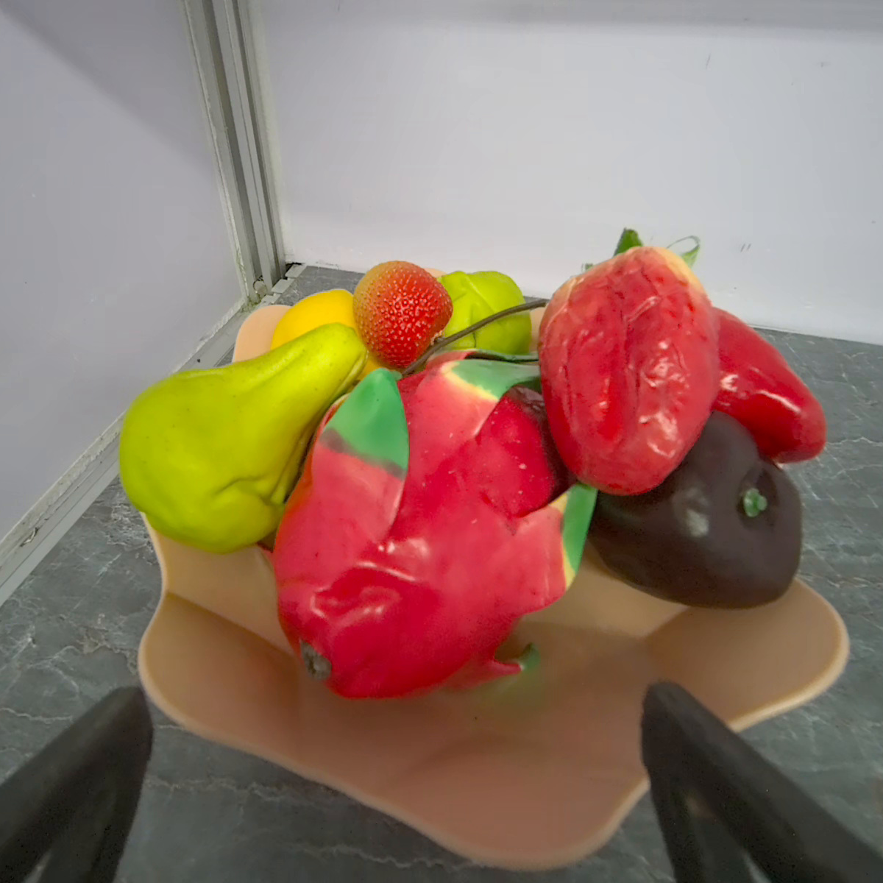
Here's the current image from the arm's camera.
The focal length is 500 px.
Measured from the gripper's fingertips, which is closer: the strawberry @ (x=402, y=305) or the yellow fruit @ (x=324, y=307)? The strawberry.
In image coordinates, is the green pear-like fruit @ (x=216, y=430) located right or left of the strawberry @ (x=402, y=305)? Left.
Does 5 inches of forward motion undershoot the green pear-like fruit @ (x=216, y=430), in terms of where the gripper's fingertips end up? Nope.
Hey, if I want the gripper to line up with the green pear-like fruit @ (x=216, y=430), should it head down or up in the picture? Up.
